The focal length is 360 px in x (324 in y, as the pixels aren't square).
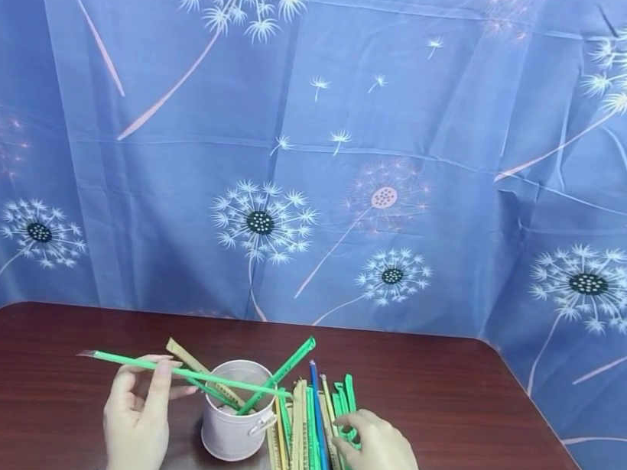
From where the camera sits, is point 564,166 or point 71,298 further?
point 71,298

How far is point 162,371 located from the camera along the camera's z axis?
34.3 centimetres

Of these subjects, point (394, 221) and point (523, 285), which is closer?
point (394, 221)

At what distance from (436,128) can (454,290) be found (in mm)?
360

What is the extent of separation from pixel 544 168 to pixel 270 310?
1.789 ft

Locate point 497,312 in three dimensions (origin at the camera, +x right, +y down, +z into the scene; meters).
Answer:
(0.371, 0.174, 0.758)

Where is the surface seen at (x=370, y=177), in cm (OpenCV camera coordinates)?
(8.8, -9.9, 57.7)

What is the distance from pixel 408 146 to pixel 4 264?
706 mm

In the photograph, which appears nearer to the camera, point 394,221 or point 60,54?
point 60,54

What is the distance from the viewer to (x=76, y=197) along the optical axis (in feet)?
1.798

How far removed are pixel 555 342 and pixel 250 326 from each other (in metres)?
0.563

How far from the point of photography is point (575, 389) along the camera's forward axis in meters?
0.607

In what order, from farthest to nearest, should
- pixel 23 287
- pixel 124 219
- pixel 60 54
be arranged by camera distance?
pixel 23 287 > pixel 124 219 > pixel 60 54

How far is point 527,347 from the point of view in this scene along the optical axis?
73.3 cm

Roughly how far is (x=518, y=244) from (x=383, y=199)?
0.270 meters

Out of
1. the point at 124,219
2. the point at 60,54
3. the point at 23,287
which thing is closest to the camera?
the point at 60,54

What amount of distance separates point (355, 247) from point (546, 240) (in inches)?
12.20

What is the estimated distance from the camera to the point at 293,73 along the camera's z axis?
18.42 inches

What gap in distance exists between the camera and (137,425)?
31.0 centimetres

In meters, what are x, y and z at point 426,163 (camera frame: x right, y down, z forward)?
(0.171, -0.120, 0.565)

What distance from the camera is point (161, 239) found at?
23.33 inches

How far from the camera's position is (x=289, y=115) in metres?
0.496

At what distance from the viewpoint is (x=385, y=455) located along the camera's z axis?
1.350 ft
